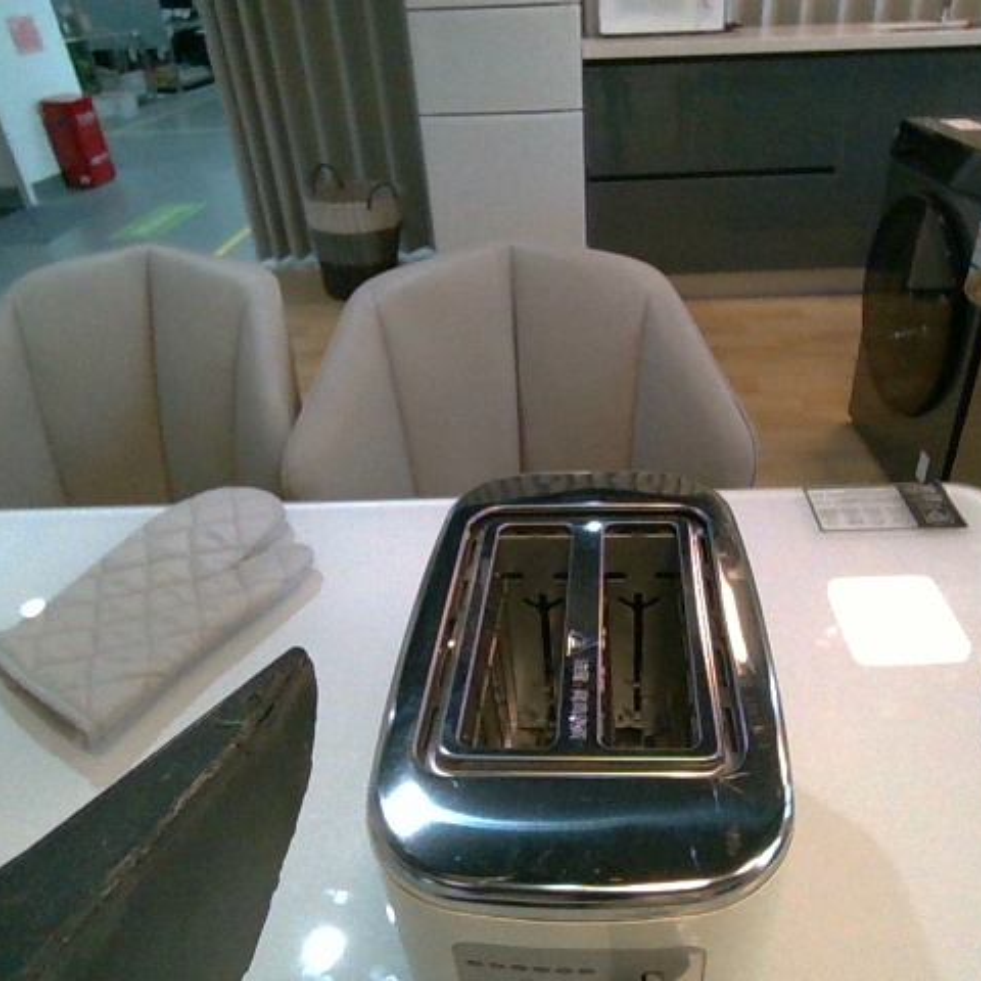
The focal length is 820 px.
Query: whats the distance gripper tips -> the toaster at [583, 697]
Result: 21.8 cm.
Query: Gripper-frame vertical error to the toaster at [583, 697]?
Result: Down: 15.2 cm.
